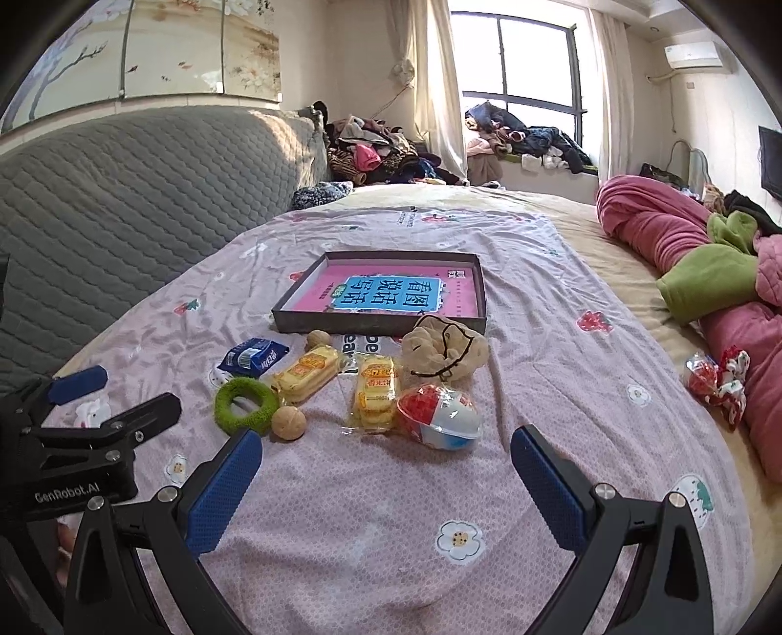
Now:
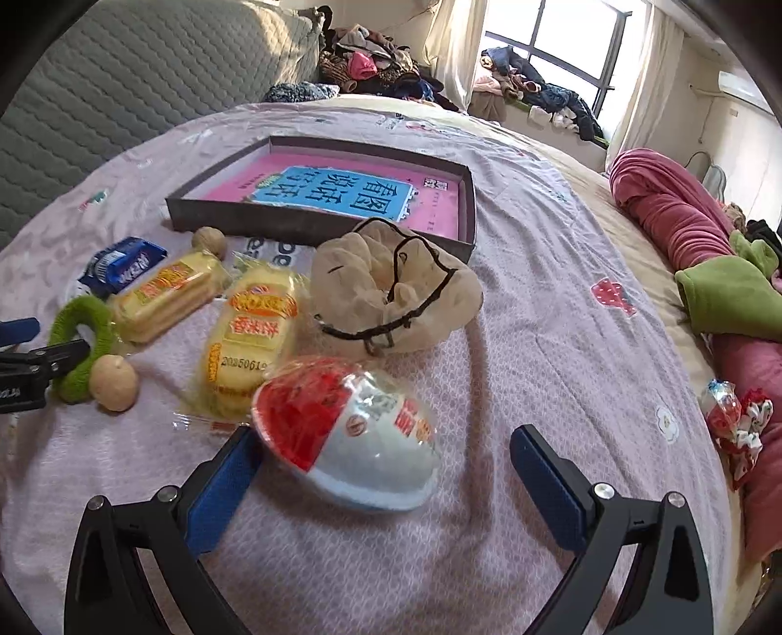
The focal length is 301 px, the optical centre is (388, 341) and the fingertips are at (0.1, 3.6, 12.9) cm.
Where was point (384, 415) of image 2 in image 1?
[454, 398]
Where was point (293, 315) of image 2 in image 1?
[396, 376]
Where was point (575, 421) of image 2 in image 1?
[561, 403]
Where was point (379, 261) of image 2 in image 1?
[435, 340]
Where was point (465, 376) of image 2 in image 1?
[491, 391]
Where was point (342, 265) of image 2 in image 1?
[419, 345]
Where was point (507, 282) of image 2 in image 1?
[512, 335]
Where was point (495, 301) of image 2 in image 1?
[505, 348]
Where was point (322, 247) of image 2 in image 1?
[405, 338]
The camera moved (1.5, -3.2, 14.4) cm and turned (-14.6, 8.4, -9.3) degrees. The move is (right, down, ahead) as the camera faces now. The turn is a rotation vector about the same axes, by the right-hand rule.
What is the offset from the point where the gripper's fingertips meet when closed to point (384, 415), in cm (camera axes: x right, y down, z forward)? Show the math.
In image 1: (454, 398)
Lens distortion: small
With the camera's turn undone = (454, 398) rotated by (14.6, -8.4, 9.3) degrees = (405, 326)
Shift in y = 326 - 415 = -89 px
Pixels from centre = 326 - 341 = -15 px
Depth = (focal length * move down - pixels from centre * move ahead) / shift = (301 * (-3.2) - (-15) * 14.4) / (-89) = (-963.2 - (-216)) / (-89) = -747.2 / (-89) = 8.4 cm
Right of the camera = (x - centre x) * depth / focal length = (384 - 388) * 8.4 / 301 = -0.1 cm
Down from the camera = (y - centre y) * depth / focal length = (415 - 341) * 8.4 / 301 = 2.1 cm
Offset = (right, down, depth) - fingertips = (-0.1, 2.1, 8.4) - (0.1, 3.6, 12.9) = (-0.2, -1.5, -4.5) cm
Is that point where the fingertips would close? no
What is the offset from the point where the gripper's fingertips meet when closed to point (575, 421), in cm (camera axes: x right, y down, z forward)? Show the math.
In image 1: (561, 403)
Lens distortion: significant, but it mostly cancels in the depth
With the camera's turn undone = (561, 403) rotated by (14.6, -8.4, 9.3) degrees = (498, 345)
Shift in x = 498 - 575 = -77 px
Pixels from centre = 498 - 388 = 110 px
Depth = (focal length * move right - pixels from centre * move ahead) / shift = (301 * 1.5 - 110 * 14.4) / (-77) = (451.5 - 1584) / (-77) = -1132.5 / (-77) = 14.7 cm
Right of the camera: about 10.9 cm
Down from the camera: about 4.7 cm
Offset = (right, down, depth) - fingertips = (10.9, 4.7, 14.7) - (0.1, 3.6, 12.9) = (10.8, 1.1, 1.8) cm
Is that point where the fingertips would close? no
